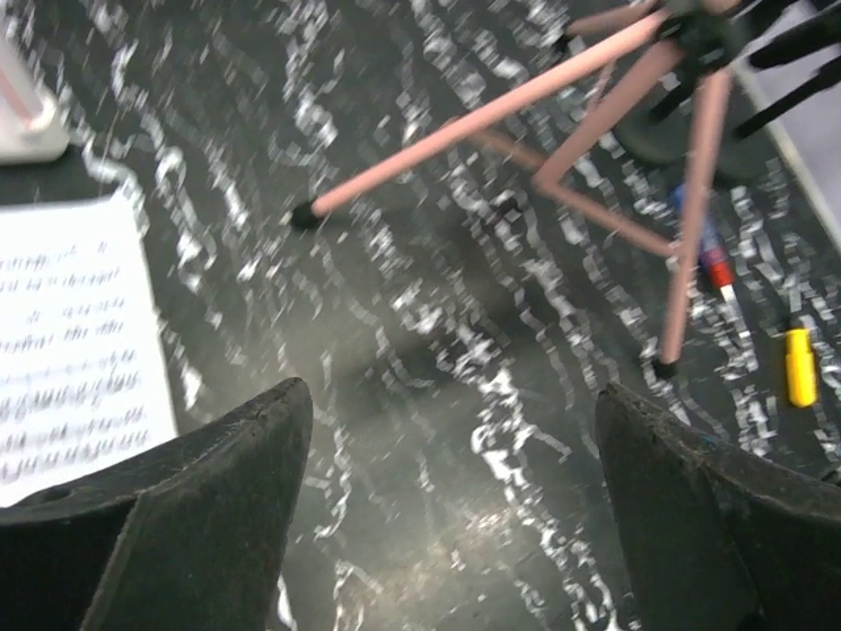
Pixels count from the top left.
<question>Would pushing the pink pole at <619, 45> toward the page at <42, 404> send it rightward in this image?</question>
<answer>no</answer>
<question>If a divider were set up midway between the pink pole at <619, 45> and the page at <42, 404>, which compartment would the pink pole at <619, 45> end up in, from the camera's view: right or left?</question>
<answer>right</answer>
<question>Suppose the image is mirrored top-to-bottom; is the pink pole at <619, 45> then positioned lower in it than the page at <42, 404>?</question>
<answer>yes</answer>
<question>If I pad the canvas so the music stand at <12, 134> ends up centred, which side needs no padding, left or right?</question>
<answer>right</answer>
